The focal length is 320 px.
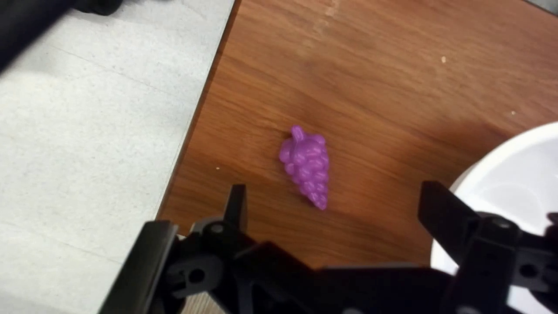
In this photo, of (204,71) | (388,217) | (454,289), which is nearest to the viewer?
(454,289)

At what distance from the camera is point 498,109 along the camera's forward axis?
301 millimetres

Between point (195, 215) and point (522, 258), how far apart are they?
10.19 inches

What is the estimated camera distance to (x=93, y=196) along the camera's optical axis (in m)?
1.051

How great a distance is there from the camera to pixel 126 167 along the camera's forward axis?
3.401 feet

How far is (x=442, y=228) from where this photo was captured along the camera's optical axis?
0.459 ft

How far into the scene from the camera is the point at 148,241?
10.4 centimetres

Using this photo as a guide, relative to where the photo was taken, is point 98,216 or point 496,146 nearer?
point 496,146

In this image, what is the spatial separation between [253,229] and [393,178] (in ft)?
0.480

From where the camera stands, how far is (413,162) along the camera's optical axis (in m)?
0.308

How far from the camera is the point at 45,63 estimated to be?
0.959 m

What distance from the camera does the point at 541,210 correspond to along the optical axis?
31.3cm

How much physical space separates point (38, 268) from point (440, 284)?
1.366 meters

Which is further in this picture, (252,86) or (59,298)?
(59,298)

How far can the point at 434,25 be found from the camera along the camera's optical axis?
285 mm

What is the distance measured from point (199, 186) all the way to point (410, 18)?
0.802ft

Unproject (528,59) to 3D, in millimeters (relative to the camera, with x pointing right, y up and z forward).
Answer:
(228, 90, 294)

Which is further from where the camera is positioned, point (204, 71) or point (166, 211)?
point (204, 71)

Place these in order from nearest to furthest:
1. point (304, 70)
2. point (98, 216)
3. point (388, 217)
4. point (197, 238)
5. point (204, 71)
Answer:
point (197, 238), point (304, 70), point (388, 217), point (204, 71), point (98, 216)

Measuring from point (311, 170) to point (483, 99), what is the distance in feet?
0.585

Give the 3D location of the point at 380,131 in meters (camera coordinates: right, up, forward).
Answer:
(0.095, 0.026, 0.301)

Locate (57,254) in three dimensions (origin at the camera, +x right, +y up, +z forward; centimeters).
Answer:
(-75.2, -32.7, 108.4)

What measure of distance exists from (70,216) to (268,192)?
1027mm
